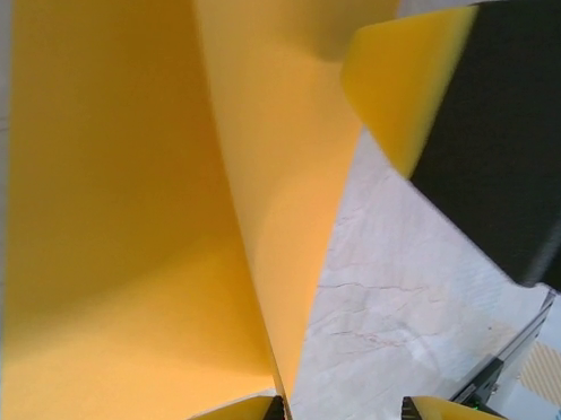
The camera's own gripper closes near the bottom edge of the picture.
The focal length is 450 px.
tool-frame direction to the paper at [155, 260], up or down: up
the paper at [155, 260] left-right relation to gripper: left
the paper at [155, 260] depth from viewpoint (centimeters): 10.6
